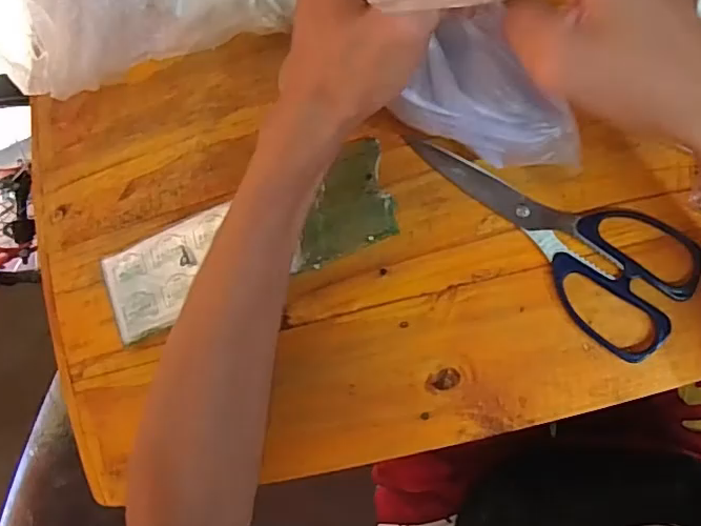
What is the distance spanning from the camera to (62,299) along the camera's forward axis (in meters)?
0.412

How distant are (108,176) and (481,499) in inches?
13.54

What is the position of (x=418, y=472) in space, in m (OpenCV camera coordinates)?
(0.046, 0.156, 0.465)

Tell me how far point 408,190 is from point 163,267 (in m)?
0.154

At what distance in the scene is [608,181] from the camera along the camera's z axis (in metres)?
0.345

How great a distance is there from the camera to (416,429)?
359 millimetres

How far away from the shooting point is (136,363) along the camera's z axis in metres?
0.400

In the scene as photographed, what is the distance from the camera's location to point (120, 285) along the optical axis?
0.391 metres

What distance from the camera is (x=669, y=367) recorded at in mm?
331

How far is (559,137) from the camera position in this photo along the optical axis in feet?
0.994

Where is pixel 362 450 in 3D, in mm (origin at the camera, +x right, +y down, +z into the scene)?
(4, 108, 367)

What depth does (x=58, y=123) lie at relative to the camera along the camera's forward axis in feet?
1.376

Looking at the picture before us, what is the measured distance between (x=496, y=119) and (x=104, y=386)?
0.973ft

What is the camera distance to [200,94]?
15.57 inches

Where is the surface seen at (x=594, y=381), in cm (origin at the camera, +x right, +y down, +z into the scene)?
(13.5, 6.7, 33.9)

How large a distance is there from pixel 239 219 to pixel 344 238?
78mm
